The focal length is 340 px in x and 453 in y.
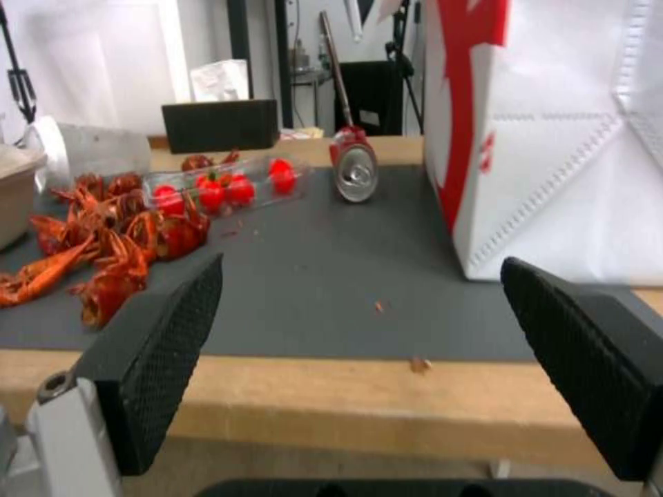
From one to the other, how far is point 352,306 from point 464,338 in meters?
0.08

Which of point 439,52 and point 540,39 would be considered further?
point 439,52

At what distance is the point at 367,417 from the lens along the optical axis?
0.17m

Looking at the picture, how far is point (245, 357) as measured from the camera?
21.3cm

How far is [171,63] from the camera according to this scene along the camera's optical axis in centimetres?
73.5

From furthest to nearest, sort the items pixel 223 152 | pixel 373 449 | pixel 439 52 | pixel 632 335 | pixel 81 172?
pixel 223 152 > pixel 81 172 > pixel 439 52 > pixel 373 449 > pixel 632 335

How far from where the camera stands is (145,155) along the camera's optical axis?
1.848 ft

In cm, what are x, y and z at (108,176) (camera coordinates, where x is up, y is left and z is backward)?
(8.5, 34.7, -51.8)

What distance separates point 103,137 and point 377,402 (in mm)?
535

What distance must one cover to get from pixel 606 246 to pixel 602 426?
0.719 feet

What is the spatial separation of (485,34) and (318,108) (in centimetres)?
158.7

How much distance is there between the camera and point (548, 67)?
21.6 cm

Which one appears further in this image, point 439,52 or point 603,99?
point 439,52

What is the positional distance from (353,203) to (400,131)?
1.78 meters

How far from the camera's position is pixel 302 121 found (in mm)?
1743

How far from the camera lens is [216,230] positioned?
0.38m

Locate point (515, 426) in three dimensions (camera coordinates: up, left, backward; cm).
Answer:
(-6.4, -8.9, -16.1)

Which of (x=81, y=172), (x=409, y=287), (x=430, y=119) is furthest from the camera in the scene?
(x=81, y=172)

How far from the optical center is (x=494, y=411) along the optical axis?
0.547ft

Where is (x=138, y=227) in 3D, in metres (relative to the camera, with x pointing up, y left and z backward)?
(0.017, 0.194, -0.335)

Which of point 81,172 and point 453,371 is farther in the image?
point 81,172

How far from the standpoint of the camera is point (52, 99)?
0.83m

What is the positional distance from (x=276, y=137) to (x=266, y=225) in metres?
0.43
